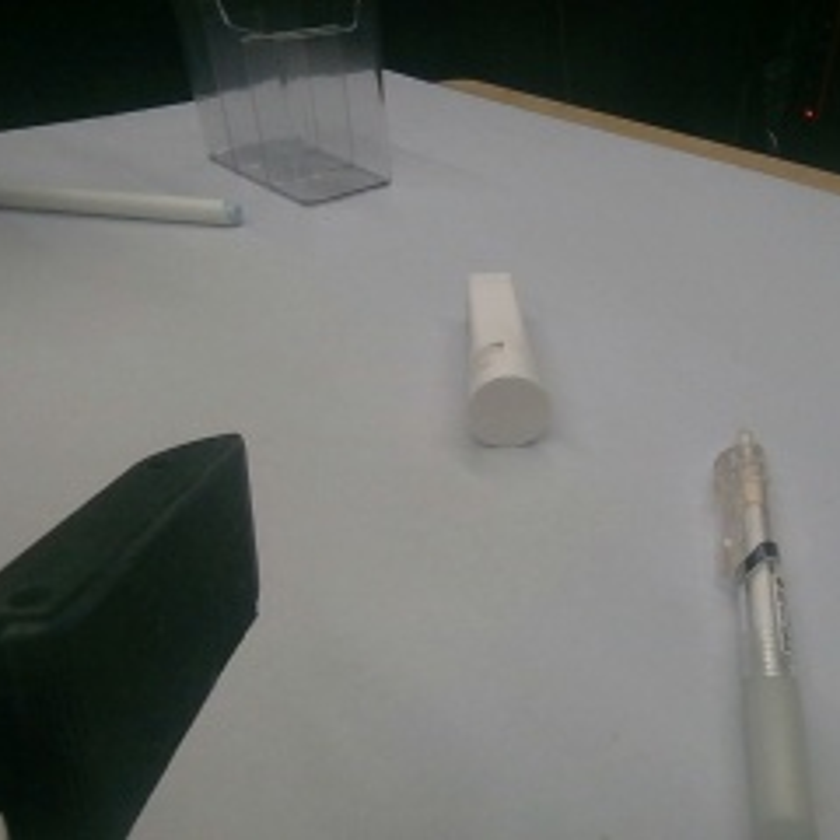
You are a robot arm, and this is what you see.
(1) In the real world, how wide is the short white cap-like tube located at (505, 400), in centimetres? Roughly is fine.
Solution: 2 cm
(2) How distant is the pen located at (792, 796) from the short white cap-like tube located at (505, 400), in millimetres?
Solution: 131 mm
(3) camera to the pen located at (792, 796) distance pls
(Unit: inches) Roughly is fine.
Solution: 6 in
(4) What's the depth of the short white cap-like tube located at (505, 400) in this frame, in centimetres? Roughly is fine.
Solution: 23 cm
